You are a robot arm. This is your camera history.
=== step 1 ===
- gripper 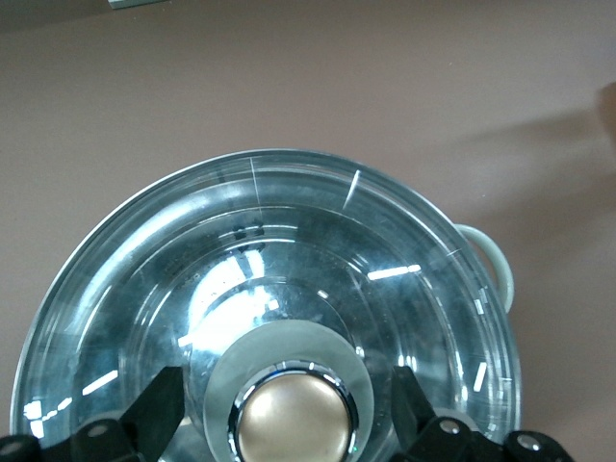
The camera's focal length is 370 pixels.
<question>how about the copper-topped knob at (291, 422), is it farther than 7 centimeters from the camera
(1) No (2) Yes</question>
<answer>2</answer>
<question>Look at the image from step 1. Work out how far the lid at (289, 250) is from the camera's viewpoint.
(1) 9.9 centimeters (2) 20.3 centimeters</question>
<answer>2</answer>
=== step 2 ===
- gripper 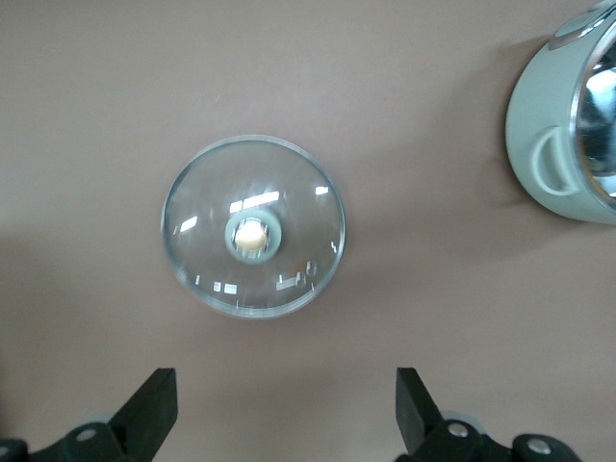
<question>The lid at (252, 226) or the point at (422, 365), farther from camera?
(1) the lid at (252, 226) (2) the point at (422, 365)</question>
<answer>2</answer>
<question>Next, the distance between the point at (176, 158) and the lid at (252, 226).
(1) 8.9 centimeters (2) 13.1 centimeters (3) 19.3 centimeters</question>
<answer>2</answer>
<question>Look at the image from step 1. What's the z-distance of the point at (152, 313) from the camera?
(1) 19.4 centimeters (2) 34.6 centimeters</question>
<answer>1</answer>
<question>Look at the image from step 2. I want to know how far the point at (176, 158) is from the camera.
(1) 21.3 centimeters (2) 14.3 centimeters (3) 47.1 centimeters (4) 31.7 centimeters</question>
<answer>3</answer>
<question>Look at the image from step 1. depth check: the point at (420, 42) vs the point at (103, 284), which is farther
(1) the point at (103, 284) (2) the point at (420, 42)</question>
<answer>2</answer>
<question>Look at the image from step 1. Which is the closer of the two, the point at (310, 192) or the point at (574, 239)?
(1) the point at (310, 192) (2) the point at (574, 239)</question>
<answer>1</answer>
